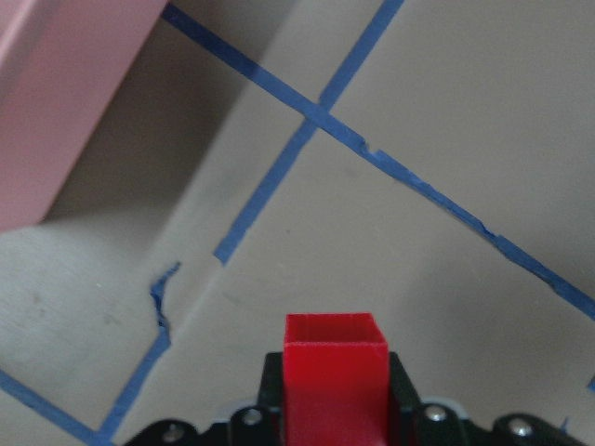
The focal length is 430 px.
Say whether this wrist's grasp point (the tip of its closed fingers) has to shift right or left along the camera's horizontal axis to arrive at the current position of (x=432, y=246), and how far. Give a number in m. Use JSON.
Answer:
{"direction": "right", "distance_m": 0.067}

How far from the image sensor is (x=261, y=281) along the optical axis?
10.18 inches

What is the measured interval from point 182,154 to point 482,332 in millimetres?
211

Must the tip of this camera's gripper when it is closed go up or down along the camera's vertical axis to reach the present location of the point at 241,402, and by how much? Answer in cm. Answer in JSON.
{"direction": "down", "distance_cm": 5.1}

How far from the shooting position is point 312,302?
0.260 meters

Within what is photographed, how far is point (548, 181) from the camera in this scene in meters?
0.259

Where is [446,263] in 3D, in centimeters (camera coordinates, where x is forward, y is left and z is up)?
(26.0, -8.7, -2.6)

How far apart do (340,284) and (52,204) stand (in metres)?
0.178

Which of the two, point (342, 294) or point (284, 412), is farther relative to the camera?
point (342, 294)

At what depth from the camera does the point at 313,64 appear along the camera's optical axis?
0.253 m

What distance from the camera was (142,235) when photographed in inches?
10.08

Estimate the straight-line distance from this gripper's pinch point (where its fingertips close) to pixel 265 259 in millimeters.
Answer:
110

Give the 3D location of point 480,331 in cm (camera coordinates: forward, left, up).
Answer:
(26.3, -10.8, -6.8)

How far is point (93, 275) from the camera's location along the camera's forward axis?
0.257m

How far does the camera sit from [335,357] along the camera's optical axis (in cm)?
13.7

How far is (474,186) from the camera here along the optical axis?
258 mm

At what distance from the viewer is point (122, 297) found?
258 millimetres

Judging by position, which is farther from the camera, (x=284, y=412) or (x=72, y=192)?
(x=72, y=192)

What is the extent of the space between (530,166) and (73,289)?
0.930 ft

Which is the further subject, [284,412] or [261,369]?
[261,369]

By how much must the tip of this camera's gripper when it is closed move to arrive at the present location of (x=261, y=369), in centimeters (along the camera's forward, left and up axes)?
(10.2, 3.6, -3.1)

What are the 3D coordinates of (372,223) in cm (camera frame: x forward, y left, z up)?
(25.8, -4.2, -0.2)

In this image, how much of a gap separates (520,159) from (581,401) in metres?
0.156

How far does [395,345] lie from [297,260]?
7.9 centimetres

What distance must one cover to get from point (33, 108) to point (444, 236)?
22.3 centimetres
